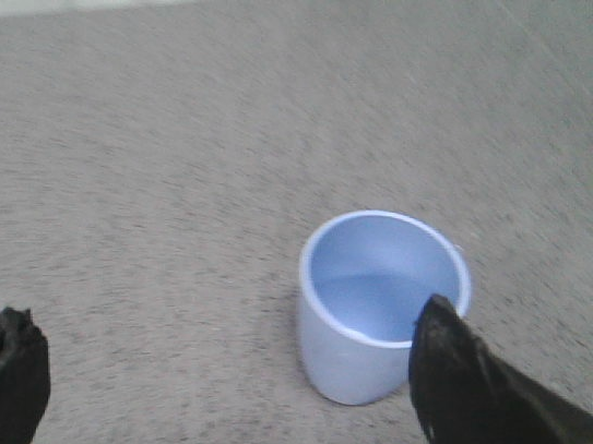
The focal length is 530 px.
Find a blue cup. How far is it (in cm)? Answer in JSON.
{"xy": [372, 266], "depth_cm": 30.6}
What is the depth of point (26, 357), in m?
0.090
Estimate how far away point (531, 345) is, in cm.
34.6
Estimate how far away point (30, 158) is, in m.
0.455
